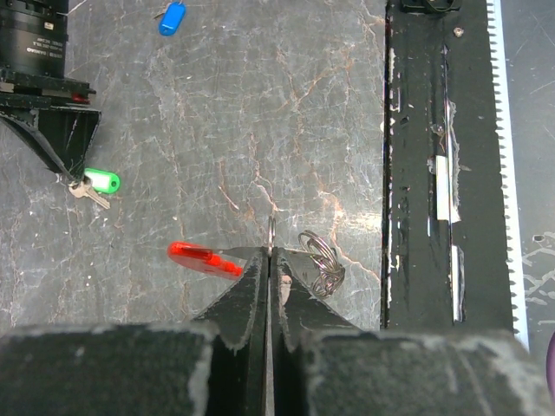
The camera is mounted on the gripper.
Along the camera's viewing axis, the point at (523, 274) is 35 centimetres out.
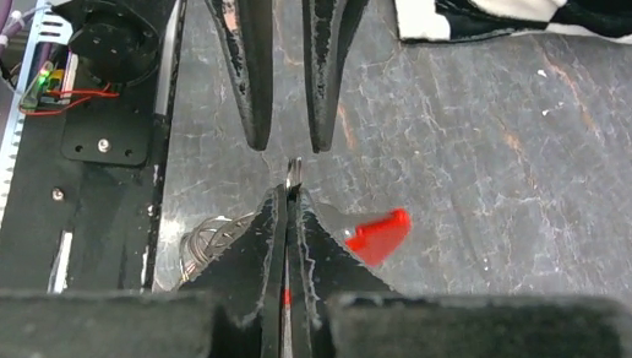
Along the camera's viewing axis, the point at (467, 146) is 52 centimetres out.
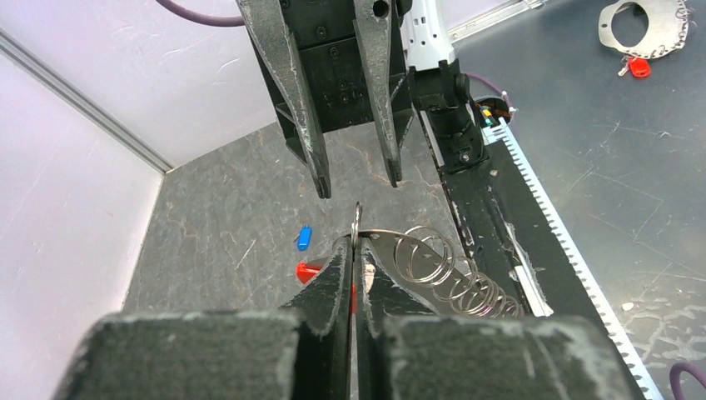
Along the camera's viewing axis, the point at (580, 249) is 45 centimetres out.
